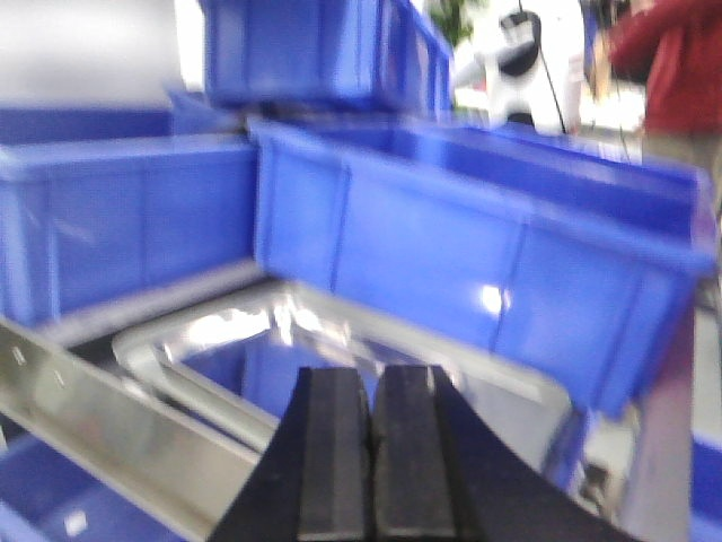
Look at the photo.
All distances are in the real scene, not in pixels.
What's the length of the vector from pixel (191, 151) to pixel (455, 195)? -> Pixel (191, 151) and pixel (455, 195) sit about 29.3 cm from each other.
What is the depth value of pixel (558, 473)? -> From where the picture was taken, pixel (558, 473) is about 42.1 cm away.
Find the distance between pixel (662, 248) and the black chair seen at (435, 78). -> The camera can't see the black chair from here.
